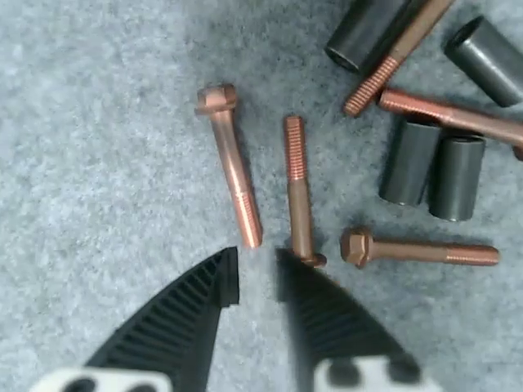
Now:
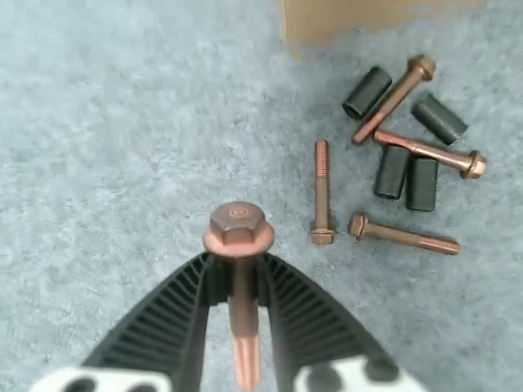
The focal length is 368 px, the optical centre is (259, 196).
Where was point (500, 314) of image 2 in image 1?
out of view
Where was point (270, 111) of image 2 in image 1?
[200, 67]
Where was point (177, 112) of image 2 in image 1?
[34, 84]
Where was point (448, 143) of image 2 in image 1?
[503, 105]
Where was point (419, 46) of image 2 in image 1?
out of view
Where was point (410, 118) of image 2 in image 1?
[441, 59]
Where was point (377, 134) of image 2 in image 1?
[386, 96]
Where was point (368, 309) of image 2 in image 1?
hidden
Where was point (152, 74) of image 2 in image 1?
out of view
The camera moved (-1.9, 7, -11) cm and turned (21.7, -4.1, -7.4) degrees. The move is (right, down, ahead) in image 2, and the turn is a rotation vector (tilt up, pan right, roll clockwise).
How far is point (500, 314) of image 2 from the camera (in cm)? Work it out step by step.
Match in image 1: out of view, so can't triangulate
Depth by eye ≈ 25.0 cm
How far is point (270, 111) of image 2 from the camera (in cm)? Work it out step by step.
Match in image 1: (200, 67)
Lens distortion: small
Corrected for the turn = (200, 67) rotated by (-21.7, 4.1, 7.4) degrees = (237, 207)
Shift in y = 207 - 111 = 96 px
Pixels from centre = 207 - 196 = 11 px
Depth = (focal length × move down - pixels from centre × move ahead) / shift = (368 × 7 - 11 × (-11)) / 96 = (2576 - (-121)) / 96 = 2697 / 96 = 28.1 cm
